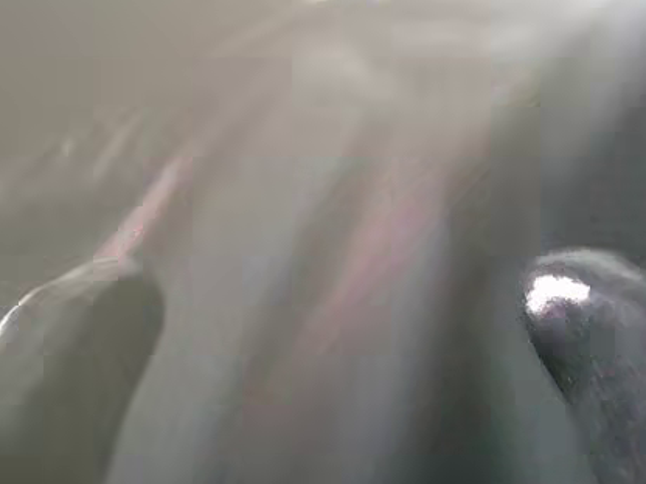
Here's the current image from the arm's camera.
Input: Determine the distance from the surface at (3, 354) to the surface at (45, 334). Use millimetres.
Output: 5 mm
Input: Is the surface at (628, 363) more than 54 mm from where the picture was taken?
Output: Yes
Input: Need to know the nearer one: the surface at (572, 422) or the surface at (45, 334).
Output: The surface at (45, 334)
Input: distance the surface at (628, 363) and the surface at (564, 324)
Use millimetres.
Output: 10 mm
